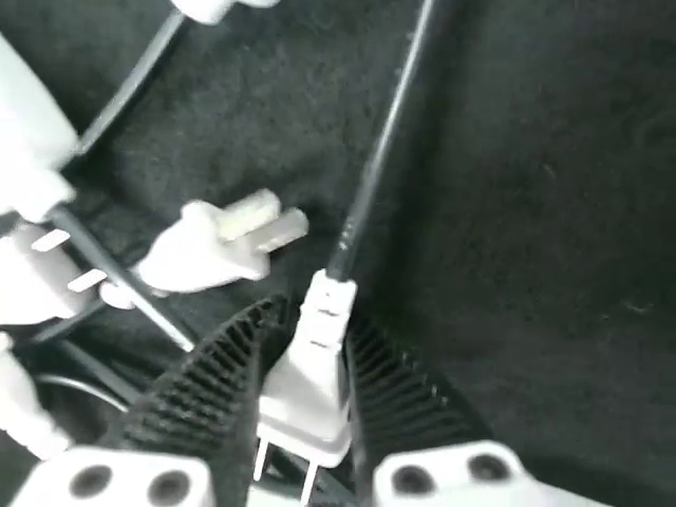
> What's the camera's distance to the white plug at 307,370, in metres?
I'd say 0.110 m.
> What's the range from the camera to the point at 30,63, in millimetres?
Looks like 111 mm.
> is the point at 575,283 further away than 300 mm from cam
nope
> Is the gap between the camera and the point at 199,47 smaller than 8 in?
yep
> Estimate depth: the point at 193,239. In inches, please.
3.9 in, roughly.
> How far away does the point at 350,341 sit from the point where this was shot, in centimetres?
11.3 cm from the camera.
